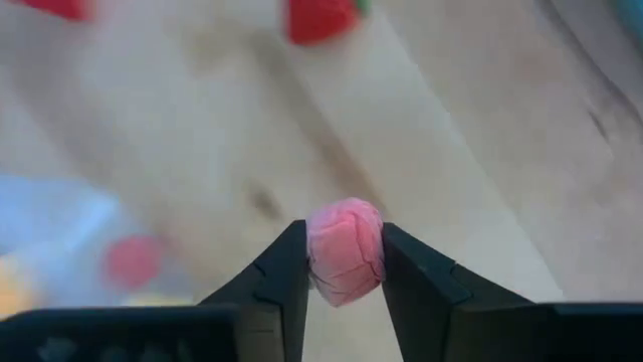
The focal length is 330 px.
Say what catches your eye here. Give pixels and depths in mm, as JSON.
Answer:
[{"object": "small pink fruit", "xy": [345, 246], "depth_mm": 98}]

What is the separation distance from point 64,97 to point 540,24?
224 mm

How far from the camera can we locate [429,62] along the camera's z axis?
0.141 meters

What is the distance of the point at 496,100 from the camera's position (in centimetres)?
14.2

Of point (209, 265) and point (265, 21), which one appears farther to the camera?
point (209, 265)

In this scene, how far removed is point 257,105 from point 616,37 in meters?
0.153

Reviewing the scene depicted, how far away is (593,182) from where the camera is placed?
148mm

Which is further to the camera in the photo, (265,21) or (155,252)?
(155,252)

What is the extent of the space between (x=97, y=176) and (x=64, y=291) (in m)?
0.082

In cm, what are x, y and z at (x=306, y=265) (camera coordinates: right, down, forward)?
(-0.4, 2.2, 8.6)

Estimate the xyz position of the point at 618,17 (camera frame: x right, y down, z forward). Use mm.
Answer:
(115, -64, 126)

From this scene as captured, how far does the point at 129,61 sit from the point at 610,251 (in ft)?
0.822

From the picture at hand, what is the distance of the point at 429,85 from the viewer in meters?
0.144

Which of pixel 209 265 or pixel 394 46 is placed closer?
pixel 394 46

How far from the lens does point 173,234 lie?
18.1 centimetres

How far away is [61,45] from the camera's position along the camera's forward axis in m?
0.160

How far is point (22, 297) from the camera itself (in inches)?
6.89

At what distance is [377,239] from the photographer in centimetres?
10.1
